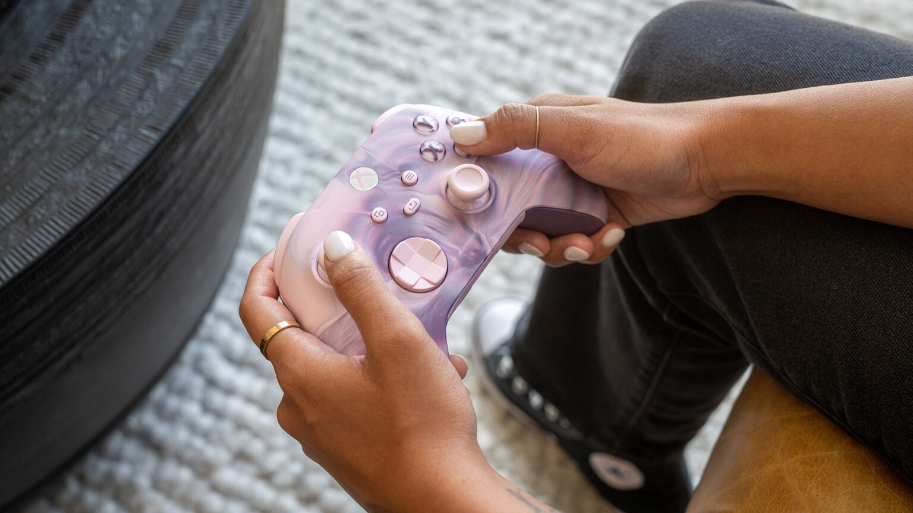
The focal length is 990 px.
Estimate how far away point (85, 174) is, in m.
0.471
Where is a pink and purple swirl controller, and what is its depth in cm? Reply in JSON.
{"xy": [425, 219], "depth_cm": 45.1}
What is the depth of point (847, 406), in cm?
42.7
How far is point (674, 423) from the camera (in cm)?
58.3
